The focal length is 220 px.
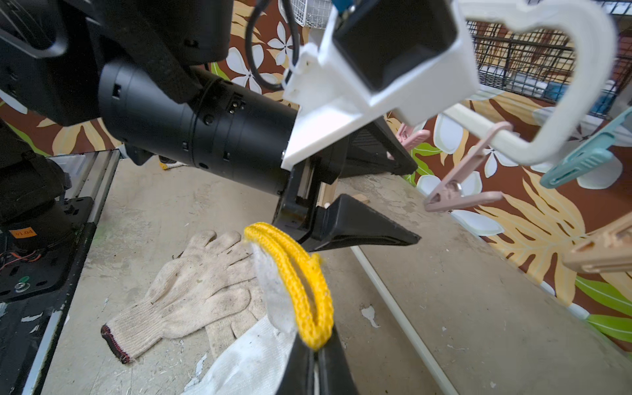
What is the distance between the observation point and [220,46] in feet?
0.377

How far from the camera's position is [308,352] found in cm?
7.0

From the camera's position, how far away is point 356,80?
8.0cm

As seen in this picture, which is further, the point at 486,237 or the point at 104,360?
the point at 486,237

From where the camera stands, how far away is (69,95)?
0.388 feet

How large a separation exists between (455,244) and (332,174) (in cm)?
44.9

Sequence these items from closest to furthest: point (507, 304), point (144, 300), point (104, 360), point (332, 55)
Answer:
point (332, 55) → point (104, 360) → point (144, 300) → point (507, 304)

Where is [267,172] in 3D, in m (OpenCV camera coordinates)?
(-0.029, -0.014, 0.134)

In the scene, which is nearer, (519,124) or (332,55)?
(332,55)

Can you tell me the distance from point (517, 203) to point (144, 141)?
1.968 feet

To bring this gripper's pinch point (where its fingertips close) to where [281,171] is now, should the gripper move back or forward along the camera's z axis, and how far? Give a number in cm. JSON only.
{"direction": "forward", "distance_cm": 3.8}

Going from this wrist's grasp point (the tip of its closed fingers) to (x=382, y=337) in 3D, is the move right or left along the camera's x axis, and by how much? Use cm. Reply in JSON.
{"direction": "right", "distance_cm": 9.4}

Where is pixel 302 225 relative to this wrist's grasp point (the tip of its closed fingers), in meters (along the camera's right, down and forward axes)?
(-0.007, -0.035, 0.035)

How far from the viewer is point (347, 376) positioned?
6.2 centimetres

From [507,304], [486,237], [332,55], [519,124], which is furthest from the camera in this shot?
[486,237]

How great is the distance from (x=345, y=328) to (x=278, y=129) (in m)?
0.288

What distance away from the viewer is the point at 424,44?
2.61 inches

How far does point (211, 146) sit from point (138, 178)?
52.0 centimetres

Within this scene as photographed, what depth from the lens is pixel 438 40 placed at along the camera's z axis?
6.4 centimetres

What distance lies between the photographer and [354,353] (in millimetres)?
292

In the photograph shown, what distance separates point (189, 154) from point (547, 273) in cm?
61.6

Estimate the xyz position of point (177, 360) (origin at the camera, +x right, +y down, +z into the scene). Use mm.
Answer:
(-166, 184, 268)

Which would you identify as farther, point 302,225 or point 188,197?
point 188,197

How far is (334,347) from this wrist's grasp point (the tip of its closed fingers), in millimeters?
25

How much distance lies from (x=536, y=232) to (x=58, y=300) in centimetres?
79.0

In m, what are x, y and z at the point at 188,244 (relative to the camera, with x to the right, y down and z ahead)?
(-0.228, 0.079, 0.398)

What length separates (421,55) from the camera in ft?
0.225
